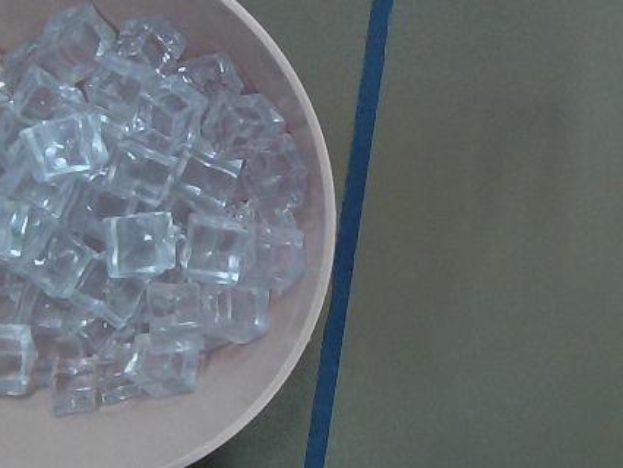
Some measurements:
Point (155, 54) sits 28.2 cm from the camera.
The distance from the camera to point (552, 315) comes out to 33.4 cm.
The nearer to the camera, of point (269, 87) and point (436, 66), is point (269, 87).
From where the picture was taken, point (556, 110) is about 32.7 cm away.
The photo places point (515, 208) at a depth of 33.1 cm.
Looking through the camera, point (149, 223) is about 27.8 cm away.
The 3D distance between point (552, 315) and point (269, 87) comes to 18.1 cm.
